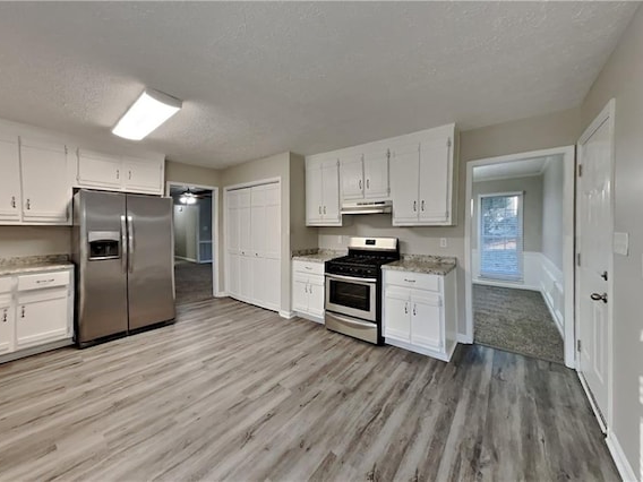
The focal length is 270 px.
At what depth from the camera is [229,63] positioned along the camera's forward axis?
6.19 feet

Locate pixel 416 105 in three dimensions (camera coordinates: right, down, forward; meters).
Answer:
(0.88, -1.26, 2.48)

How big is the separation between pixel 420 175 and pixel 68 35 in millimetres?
3093

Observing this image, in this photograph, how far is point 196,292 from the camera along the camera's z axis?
225 inches

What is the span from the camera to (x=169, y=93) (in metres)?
2.28

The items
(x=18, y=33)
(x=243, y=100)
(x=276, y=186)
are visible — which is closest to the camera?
(x=18, y=33)

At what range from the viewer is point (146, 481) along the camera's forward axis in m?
1.48

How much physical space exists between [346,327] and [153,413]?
6.78 feet

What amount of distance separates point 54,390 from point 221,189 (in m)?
3.64

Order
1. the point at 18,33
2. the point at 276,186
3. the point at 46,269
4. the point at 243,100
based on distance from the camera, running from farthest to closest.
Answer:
1. the point at 276,186
2. the point at 46,269
3. the point at 243,100
4. the point at 18,33

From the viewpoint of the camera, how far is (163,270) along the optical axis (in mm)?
3768

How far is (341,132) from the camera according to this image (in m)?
3.21

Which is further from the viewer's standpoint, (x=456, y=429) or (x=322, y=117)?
(x=322, y=117)

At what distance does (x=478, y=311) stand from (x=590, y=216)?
254cm

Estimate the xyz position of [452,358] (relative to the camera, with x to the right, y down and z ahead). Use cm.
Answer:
(138, 123, 281)

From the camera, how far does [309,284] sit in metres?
3.90

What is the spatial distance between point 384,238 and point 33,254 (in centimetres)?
440

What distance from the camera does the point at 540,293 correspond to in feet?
17.2

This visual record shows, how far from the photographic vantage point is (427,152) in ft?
10.1

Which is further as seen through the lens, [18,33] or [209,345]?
[209,345]

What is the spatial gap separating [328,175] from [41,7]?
3.01 meters

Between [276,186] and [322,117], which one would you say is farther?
[276,186]

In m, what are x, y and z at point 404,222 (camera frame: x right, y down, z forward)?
(1.02, -0.23, 3.27)
